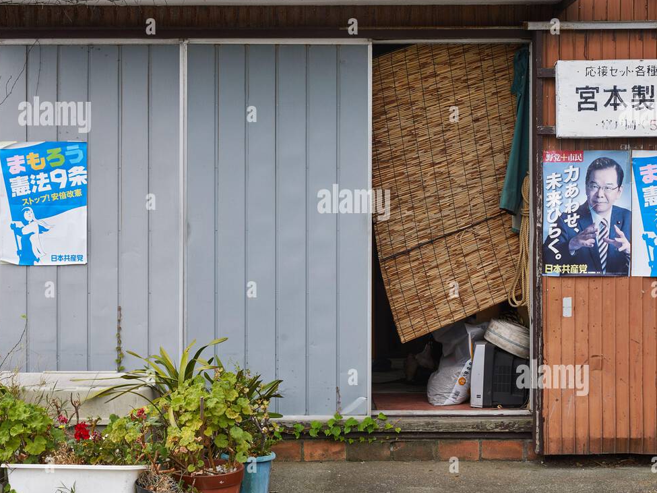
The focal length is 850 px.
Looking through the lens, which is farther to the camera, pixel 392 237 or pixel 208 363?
pixel 392 237

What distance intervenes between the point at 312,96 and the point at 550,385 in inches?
127

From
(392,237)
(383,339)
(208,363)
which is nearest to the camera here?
(208,363)

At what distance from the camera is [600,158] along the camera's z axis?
23.5 ft

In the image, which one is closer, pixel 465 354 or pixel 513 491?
pixel 513 491

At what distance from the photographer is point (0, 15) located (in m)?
7.47

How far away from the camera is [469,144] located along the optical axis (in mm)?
7846

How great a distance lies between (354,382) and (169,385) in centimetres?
200

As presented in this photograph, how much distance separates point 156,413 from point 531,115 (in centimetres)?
408

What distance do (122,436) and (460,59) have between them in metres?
4.57

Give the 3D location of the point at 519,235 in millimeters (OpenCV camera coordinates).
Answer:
(1760, -99, 7751)

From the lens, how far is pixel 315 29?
7347 millimetres

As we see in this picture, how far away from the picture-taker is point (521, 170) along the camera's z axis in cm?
766

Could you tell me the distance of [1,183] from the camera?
745cm

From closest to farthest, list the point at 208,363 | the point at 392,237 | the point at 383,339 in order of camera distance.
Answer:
the point at 208,363 → the point at 392,237 → the point at 383,339

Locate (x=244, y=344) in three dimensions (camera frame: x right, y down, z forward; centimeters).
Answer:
(-73, 86, 746)

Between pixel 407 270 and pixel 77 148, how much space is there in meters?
3.15

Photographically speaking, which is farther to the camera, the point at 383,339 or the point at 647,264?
the point at 383,339

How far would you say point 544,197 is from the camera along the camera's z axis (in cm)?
720

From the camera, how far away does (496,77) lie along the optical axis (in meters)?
7.77

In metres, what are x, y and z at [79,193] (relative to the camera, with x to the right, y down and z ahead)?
(-2.16, -0.46, 7.45)

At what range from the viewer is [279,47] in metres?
7.43

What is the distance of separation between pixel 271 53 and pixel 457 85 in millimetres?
1755
